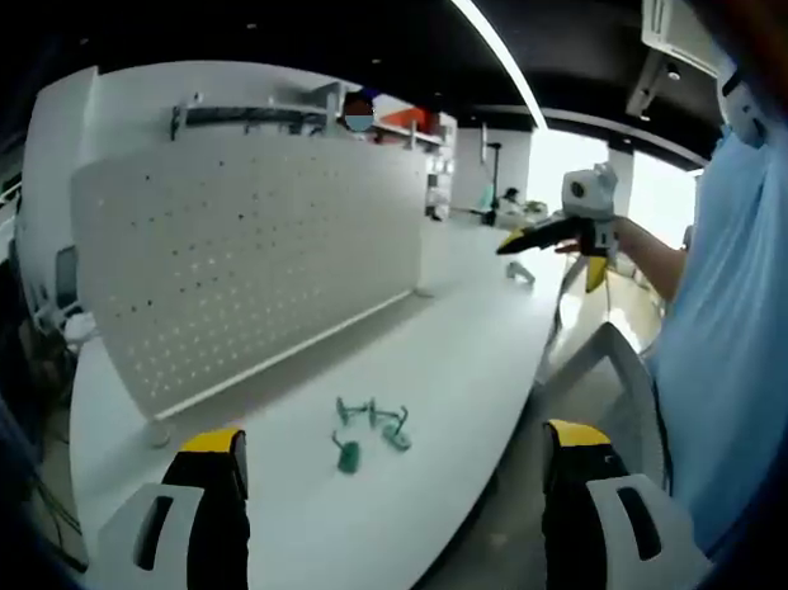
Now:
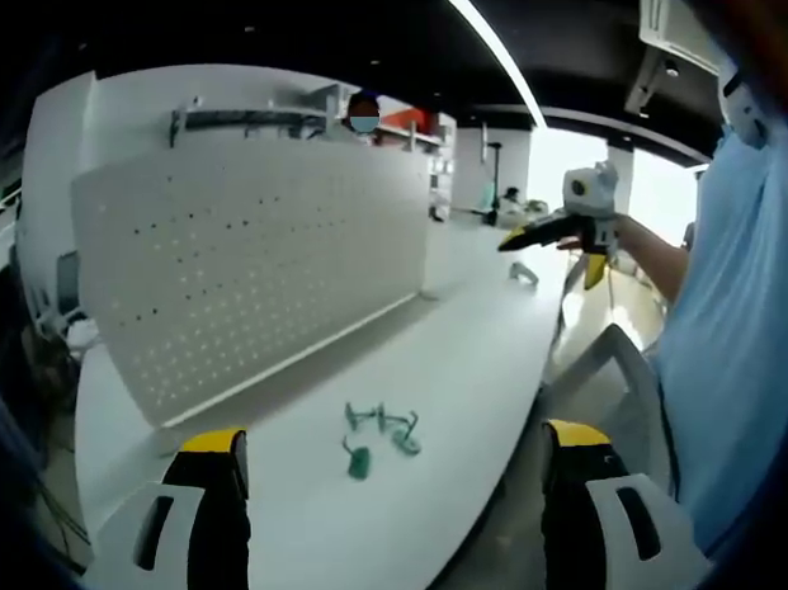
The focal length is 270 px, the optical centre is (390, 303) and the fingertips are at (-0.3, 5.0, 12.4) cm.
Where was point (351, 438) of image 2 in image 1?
[341, 433]
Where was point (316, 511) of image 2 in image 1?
[305, 506]
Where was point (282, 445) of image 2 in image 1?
[272, 439]
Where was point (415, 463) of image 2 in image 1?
[406, 459]
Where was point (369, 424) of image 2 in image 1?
[360, 419]
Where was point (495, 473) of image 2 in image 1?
[487, 470]
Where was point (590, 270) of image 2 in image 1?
[591, 274]
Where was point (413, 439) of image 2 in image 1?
[403, 434]
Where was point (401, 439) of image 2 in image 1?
[392, 434]
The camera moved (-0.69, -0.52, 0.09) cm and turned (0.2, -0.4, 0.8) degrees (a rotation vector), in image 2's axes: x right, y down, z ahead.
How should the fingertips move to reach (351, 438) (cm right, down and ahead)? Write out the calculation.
In image 1: (341, 433)
Lens distortion: small
Corrected for the turn = (341, 433) rotated by (-0.2, 0.4, -0.8) degrees = (345, 435)
Disparity in x = 345 - 351 = -6 px, too small to triangulate
Depth by eye ≈ 31.8 cm
Right of the camera ≈ -5.1 cm
Down from the camera ≈ 17.6 cm
From the fingertips = (right, down, depth) - fingertips = (-5.1, 17.6, 31.8) - (-0.3, 5.0, 12.4) = (-4.8, 12.6, 19.4) cm
Is that point where the fingertips would close? no
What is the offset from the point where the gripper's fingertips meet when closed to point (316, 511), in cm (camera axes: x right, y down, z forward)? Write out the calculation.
In image 1: (305, 506)
Lens distortion: too large to triangulate
Depth by eye ≈ 21.8 cm
Right of the camera ≈ -8.0 cm
Down from the camera ≈ 22.4 cm
From the fingertips = (right, down, depth) - fingertips = (-8.0, 22.4, 21.8) - (-0.3, 5.0, 12.4) = (-7.7, 17.4, 9.4) cm
Is that point where the fingertips would close? no
